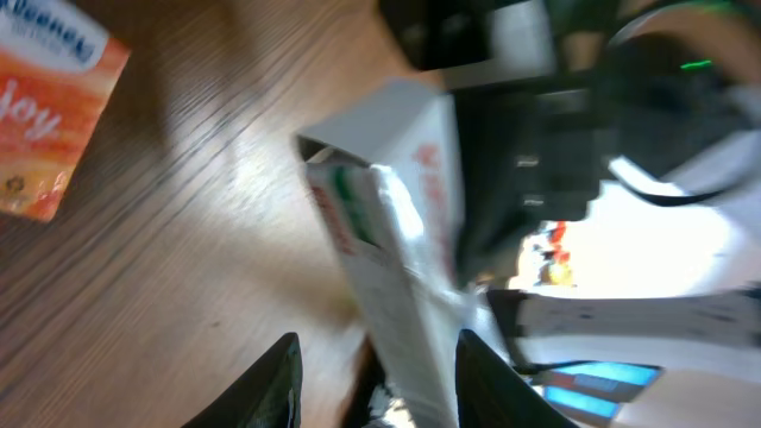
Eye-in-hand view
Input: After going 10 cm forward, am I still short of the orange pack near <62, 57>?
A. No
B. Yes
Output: A.
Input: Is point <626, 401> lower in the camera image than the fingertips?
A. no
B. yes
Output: B.
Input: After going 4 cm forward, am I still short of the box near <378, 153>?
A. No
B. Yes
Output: A.
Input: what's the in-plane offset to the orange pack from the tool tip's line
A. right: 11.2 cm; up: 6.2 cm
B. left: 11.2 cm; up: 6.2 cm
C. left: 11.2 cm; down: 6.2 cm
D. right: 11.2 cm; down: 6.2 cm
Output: B.
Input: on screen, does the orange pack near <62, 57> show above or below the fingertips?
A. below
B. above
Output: B.
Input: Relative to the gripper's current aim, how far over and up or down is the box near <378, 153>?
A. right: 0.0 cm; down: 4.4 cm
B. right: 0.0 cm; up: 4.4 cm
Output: B.
